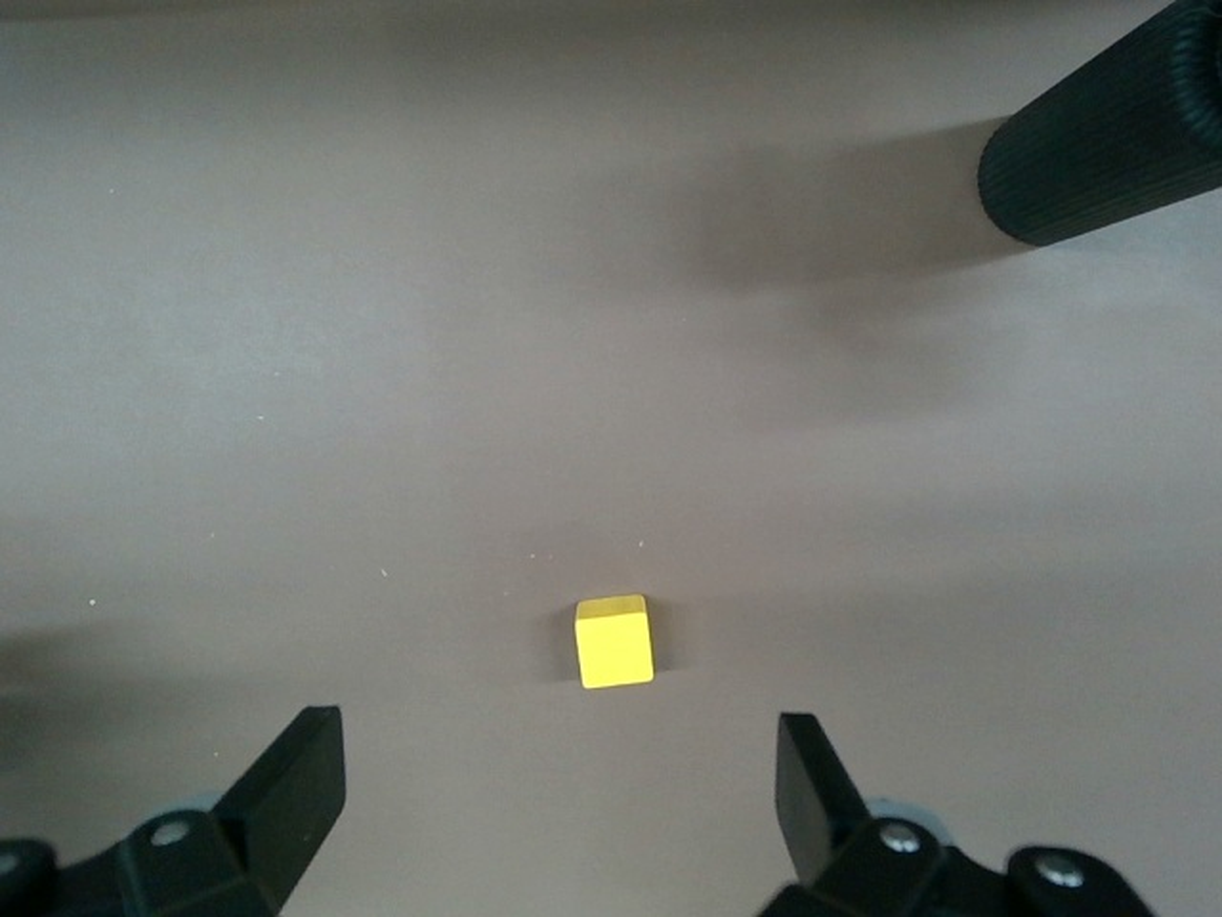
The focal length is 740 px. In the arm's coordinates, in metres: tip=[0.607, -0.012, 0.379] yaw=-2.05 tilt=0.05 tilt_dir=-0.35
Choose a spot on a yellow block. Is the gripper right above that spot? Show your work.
Yellow block: pixel (613, 625)
Going straight down, the gripper lands at: (599, 511)
Offset right in the picture ≈ 0.010 m
Offset up in the picture ≈ -0.073 m
Picture right, in the arm's axes = (cos(yaw), sin(yaw)) = (cos(-2.05), sin(-2.05)) = (-0.461, -0.887)
Picture up, in the arm's axes = (-sin(yaw), cos(yaw)) = (0.887, -0.461)
Move = offset right * picture right + offset up * picture up = 0.010 * (-0.461, -0.887) + (-0.073) * (0.887, -0.461) = (-0.069, 0.025) m
New position = tip + move = (0.607, -0.012) + (-0.069, 0.025) = (0.538, 0.013) m
Length of the move = sqrt((-0.069)^2 + 0.025^2) = 0.073 m
Lined up (within 0.02 m)? 0.073 >= 0.02, so no
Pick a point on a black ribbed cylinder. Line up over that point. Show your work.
Black ribbed cylinder: pixel (1121, 142)
Going straight down, the gripper lands at: (599, 511)
Offset right in the picture ≈ 0.274 m
Offset up in the picture ≈ 0.209 m
Picture right, in the arm's axes = (cos(yaw), sin(yaw)) = (cos(-2.05), sin(-2.05)) = (-0.461, -0.887)
Picture up, in the arm's axes = (-sin(yaw), cos(yaw)) = (0.887, -0.461)
Move = offset right * picture right + offset up * picture up = 0.274 * (-0.461, -0.887) + 0.209 * (0.887, -0.461) = (0.059, -0.339) m
New position = tip + move = (0.607, -0.012) + (0.059, -0.339) = (0.666, -0.351) m
Length of the move = sqrt(0.059^2 + (-0.339)^2) = 0.344 m
Lined up before the move (within 0.02 m)? 0.344 >= 0.02, so no
